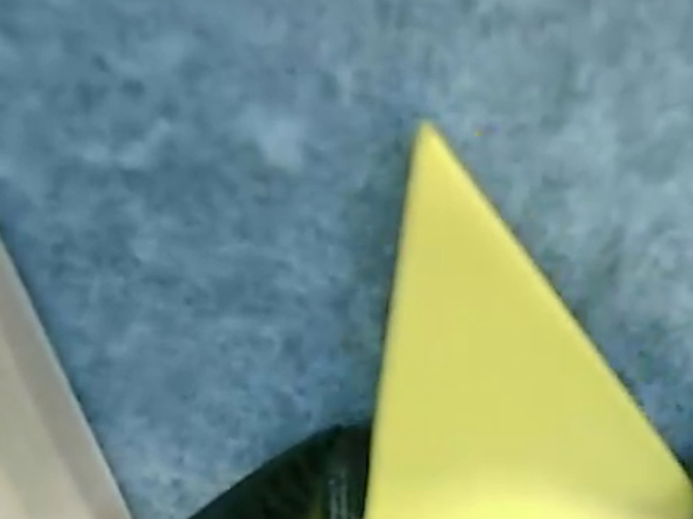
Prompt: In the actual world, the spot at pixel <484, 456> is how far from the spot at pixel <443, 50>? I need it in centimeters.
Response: 5.4 cm

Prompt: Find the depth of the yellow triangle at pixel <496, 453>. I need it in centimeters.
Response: 10.3 cm

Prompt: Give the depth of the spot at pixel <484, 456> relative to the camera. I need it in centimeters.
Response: 10.4 cm

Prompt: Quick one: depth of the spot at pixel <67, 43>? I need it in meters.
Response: 0.102 m

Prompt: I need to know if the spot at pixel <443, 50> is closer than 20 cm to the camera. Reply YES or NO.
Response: YES

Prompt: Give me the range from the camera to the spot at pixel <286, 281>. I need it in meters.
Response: 0.109 m

